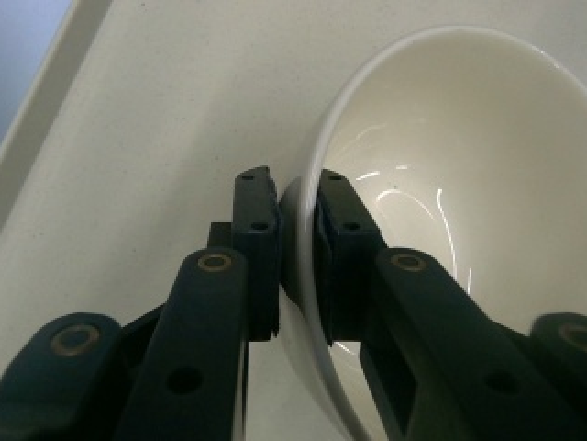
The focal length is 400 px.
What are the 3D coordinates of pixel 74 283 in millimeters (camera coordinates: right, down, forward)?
(-86, 25, 148)

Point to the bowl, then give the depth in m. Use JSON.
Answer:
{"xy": [466, 184], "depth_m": 0.147}

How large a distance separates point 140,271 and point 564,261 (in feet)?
0.479

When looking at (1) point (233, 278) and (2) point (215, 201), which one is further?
(2) point (215, 201)

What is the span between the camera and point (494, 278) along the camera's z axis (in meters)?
0.150

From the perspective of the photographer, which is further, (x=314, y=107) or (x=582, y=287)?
(x=314, y=107)

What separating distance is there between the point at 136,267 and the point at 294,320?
89mm

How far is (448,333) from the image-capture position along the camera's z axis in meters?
0.060

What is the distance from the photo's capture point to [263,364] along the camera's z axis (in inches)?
6.48

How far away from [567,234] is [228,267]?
109mm

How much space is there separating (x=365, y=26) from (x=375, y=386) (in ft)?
0.506

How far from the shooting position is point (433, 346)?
58 millimetres

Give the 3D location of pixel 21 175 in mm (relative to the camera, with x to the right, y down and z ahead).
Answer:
(-103, -17, 141)

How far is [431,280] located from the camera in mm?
73

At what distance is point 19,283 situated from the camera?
0.144 m

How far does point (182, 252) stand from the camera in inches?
6.22

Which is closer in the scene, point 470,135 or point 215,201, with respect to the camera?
point 470,135

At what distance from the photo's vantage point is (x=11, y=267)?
143 millimetres
